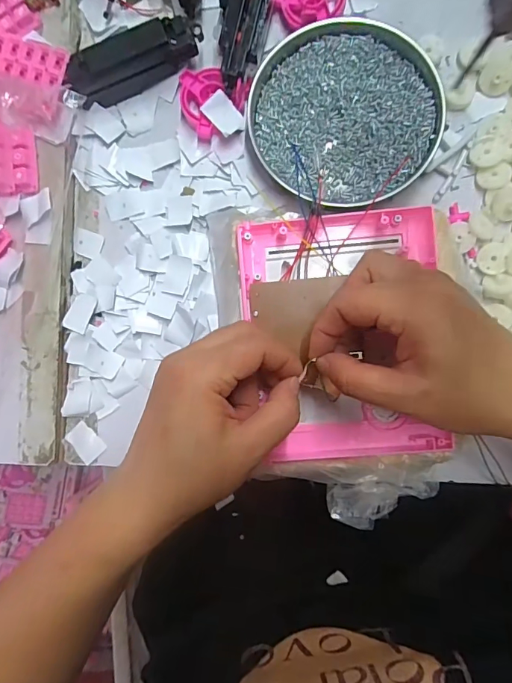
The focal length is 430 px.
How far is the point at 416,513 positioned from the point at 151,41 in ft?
1.414

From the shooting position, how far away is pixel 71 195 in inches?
13.65

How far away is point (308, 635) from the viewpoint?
0.852 ft

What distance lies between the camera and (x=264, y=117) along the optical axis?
0.328 meters

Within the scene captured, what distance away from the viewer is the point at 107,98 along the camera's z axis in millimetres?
338

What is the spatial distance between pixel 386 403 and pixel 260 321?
11.0 centimetres

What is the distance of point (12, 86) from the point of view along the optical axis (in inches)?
12.96

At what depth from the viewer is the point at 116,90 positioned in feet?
1.104

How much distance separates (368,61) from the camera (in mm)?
323

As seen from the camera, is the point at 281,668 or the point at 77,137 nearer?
the point at 281,668

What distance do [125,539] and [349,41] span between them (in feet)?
1.200

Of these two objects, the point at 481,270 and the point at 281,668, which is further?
the point at 481,270

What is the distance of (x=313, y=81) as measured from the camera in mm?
327

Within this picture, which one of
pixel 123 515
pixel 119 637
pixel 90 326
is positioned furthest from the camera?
pixel 119 637

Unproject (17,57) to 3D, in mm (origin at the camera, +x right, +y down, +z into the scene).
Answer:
(-181, -215, 329)

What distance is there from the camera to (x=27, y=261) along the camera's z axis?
1.093ft

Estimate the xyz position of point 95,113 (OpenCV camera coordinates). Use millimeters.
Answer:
(-126, -179, 341)

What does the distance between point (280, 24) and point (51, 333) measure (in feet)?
0.979

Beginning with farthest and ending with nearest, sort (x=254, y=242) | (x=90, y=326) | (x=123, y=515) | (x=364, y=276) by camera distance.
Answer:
(x=90, y=326) → (x=254, y=242) → (x=364, y=276) → (x=123, y=515)

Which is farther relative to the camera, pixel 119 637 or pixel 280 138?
pixel 119 637

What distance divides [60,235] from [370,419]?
27.0 centimetres

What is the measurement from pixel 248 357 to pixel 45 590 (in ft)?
0.561

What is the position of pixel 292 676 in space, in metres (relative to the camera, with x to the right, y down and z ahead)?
(0.018, 0.171, 0.221)
